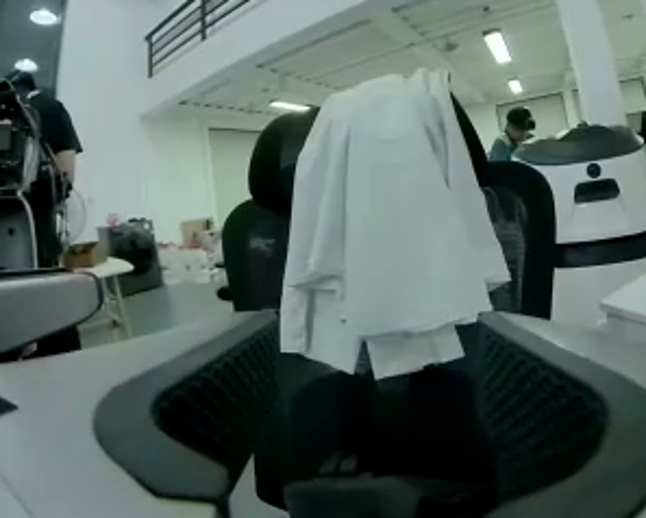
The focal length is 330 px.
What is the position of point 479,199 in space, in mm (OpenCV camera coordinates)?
(189, -65, 365)

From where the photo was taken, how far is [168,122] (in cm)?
436.0

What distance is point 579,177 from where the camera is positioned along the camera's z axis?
97.2 cm

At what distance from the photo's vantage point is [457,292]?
0.357 m

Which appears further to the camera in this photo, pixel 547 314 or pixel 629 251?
pixel 629 251

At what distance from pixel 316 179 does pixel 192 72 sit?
377.5 centimetres

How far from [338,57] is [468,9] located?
5.447ft

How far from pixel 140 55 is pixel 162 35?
0.421 m

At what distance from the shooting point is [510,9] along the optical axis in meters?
2.289

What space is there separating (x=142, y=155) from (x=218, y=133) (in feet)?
5.224

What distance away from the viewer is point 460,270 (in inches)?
14.08

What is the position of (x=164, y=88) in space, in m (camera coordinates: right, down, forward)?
(-2.111, -2.018, 3.679)

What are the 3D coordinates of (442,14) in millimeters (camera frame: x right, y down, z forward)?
(1142, -2358, 2460)

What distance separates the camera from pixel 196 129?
478.8 cm

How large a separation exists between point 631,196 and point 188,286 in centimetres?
451.3

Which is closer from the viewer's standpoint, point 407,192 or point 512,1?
point 407,192

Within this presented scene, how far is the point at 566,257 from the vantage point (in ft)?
3.544

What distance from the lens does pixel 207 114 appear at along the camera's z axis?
15.958 ft

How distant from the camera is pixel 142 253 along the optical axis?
3.968 meters

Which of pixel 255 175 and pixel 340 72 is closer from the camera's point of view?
pixel 255 175

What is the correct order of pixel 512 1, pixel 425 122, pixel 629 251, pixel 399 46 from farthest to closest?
pixel 399 46 > pixel 512 1 > pixel 629 251 > pixel 425 122

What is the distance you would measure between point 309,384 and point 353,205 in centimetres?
28.1

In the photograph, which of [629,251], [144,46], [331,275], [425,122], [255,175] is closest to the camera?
[425,122]
